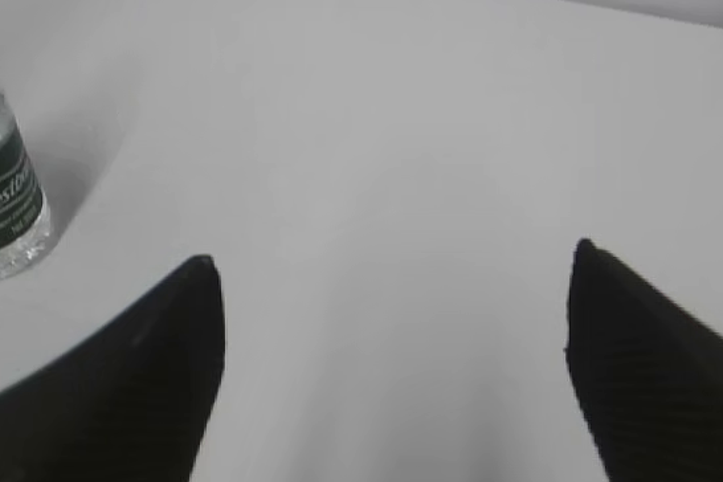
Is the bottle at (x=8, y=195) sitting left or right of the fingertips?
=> Left
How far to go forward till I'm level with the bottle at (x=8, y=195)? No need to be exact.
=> 17 centimetres
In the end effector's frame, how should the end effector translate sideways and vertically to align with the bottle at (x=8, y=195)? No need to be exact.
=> 17 centimetres left, then 7 centimetres down
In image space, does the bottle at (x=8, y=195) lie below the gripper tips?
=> No
